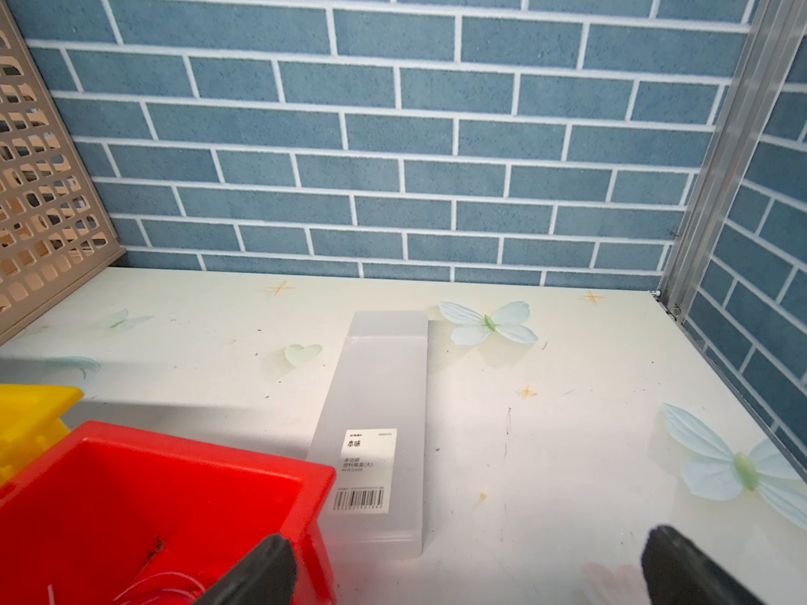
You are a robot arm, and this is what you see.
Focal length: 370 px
The red bin is at a depth of 6 inches.
The vector from the frosted pen case at (379, 393) to the red bin at (188, 449) has a length of 5 inches.
Measured across, the frosted pen case comes to 3 inches.
